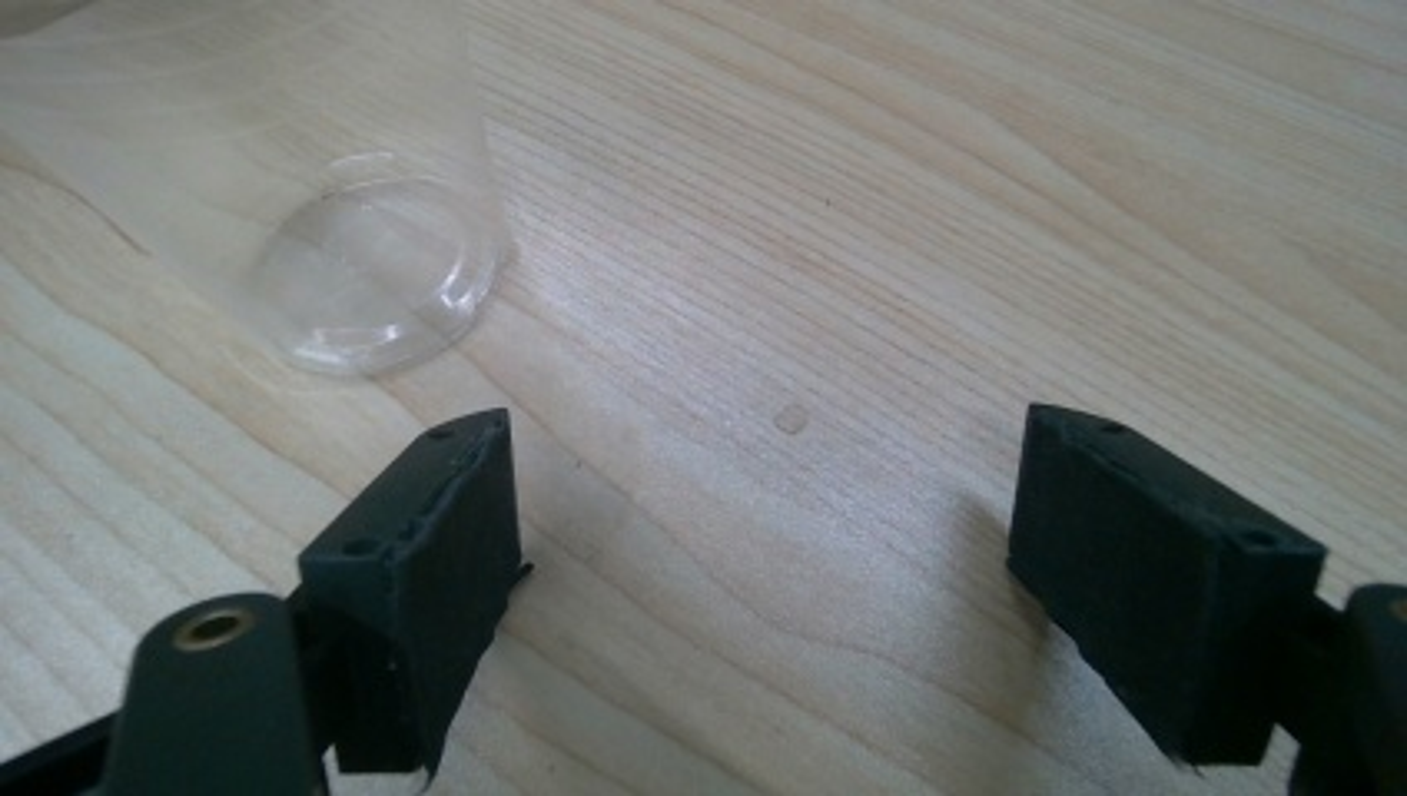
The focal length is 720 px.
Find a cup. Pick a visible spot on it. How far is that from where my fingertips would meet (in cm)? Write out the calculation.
Where the fingertips would meet: pixel (758, 453), depth ~ 11.2 cm
Cup: pixel (260, 124), depth ~ 14.8 cm
Ahead = object depth - fingertip depth = 14.8 - 11.2 = 3.6 cm
Right of the fingertips ~ -10.0 cm
Down from the fingertips ~ -6.6 cm
Total distance = sqrt(ahead**2 + right**2 + down**2) = sqrt(3.6**2 + (-10.0)**2 + (-6.6)**2) = 12.5 cm
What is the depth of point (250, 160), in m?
0.143
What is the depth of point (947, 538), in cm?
10.4
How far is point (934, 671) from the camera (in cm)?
9.5
